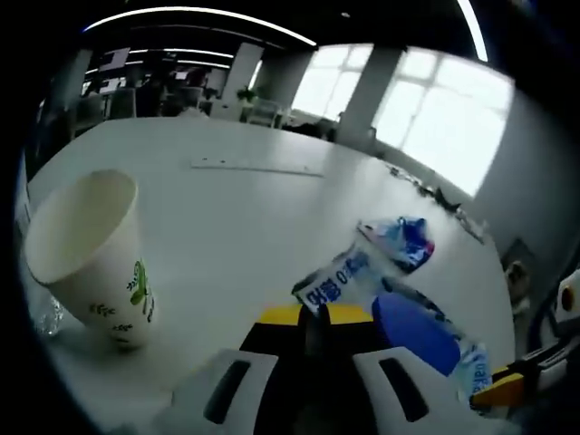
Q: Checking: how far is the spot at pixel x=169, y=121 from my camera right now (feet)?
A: It's about 1.6 feet away.
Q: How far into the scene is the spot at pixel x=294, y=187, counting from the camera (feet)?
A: About 1.1 feet.
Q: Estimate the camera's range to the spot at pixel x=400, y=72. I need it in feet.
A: The spot at pixel x=400, y=72 sits about 6.3 feet away.
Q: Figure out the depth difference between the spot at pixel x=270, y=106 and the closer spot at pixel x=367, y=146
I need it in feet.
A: Roughly 4.0 feet.
